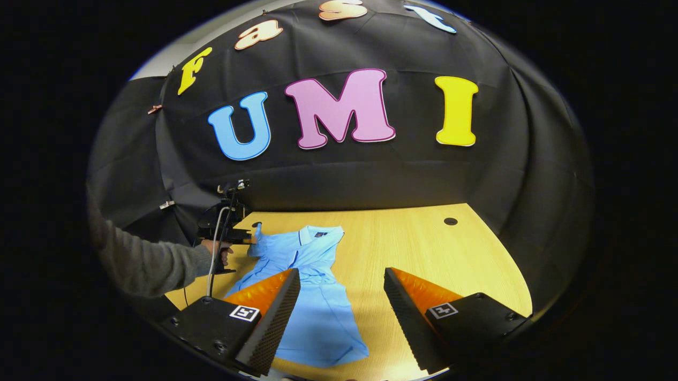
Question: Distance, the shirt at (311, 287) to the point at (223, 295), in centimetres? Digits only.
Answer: 28.6

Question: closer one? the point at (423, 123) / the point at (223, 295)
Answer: point at (223, 295)

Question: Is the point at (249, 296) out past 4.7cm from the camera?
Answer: Yes.

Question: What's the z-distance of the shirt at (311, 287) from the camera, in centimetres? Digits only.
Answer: 35.1

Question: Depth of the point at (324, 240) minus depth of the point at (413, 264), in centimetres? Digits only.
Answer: 18.9

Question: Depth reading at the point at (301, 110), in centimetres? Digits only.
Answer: 52.3

